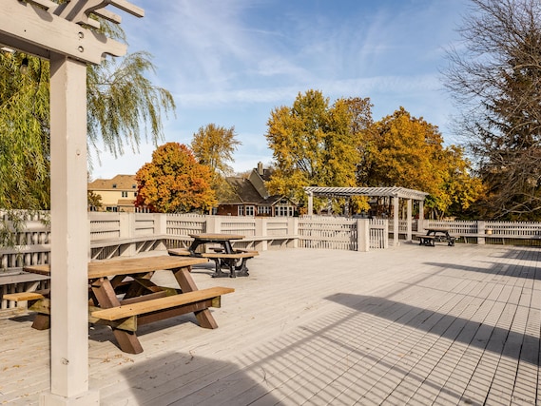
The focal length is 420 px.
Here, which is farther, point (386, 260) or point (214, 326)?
point (386, 260)

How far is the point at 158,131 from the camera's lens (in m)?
10.1

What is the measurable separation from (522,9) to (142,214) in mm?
11553

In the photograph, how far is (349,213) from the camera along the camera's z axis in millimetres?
35001

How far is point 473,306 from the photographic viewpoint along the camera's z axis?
6.33 metres

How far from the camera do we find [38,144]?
5.17 meters

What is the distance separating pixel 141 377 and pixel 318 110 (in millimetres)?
30319

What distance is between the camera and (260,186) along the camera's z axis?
55.5 m

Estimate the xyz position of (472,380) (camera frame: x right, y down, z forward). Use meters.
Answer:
(1.64, 1.45, 3.46)

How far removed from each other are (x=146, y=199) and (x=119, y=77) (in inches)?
1048

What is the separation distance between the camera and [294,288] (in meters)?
7.45

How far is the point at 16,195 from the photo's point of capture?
18.2 ft

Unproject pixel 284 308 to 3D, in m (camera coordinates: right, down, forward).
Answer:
(0.20, 1.48, 5.88)

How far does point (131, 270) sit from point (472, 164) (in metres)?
16.3

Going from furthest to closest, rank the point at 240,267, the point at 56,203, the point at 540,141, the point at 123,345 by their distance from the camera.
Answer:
the point at 540,141 > the point at 240,267 > the point at 123,345 > the point at 56,203

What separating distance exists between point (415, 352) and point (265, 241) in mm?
10903

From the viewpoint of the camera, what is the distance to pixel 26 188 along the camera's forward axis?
5.36 metres

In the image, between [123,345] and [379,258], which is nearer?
[123,345]

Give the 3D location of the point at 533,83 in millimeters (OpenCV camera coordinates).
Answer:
(6074, -2767, 9849)

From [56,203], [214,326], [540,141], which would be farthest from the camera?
[540,141]

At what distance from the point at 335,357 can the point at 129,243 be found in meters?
8.92

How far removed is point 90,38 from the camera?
2736 mm
